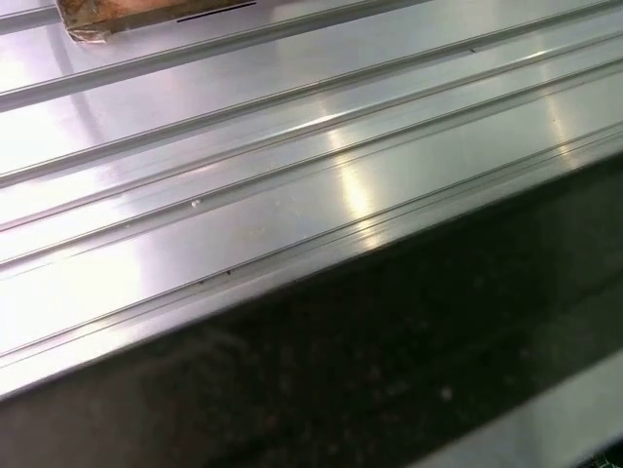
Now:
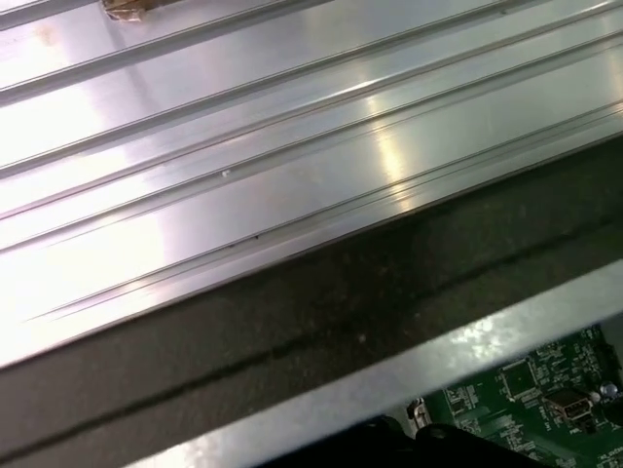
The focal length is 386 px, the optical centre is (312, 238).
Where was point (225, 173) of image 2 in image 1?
[194, 203]
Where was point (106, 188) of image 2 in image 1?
[62, 217]
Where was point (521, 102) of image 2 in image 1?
[486, 138]
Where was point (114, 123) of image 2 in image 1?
[73, 147]
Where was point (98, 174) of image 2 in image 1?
[54, 202]
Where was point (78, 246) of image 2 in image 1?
[28, 279]
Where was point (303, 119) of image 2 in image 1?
[274, 149]
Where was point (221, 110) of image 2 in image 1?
[189, 138]
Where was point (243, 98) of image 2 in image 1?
[213, 127]
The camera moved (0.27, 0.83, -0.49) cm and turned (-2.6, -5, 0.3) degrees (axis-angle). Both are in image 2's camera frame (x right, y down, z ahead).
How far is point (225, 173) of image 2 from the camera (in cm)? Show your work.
Match in image 1: (194, 203)
Lens distortion: small
Without the rotation = (194, 203) rotated by (2.6, 5, -0.3) degrees = (229, 187)
Shift in y = 187 - 173 = 14 px
Pixels from centre = 187 - 238 = -51 px
Depth = (focal length · move down - pixels from centre · move ahead) / shift = (386 · 0.83 - (-51) · (-0.49)) / 14 = (320.38 - 24.99) / 14 = 295.39 / 14 = 21.1 cm
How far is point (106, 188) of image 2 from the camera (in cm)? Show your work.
Match in image 1: (62, 217)
Lens distortion: small
Without the rotation = (62, 217) rotated by (2.6, 5, -0.3) degrees = (107, 202)
Shift in y = 202 - 188 = 14 px
Pixels from centre = 202 - 238 = -36 px
Depth = (focal length · move down - pixels from centre · move ahead) / shift = (386 · 0.83 - (-36) · (-0.49)) / 14 = (320.38 - 17.64) / 14 = 302.74 / 14 = 21.6 cm
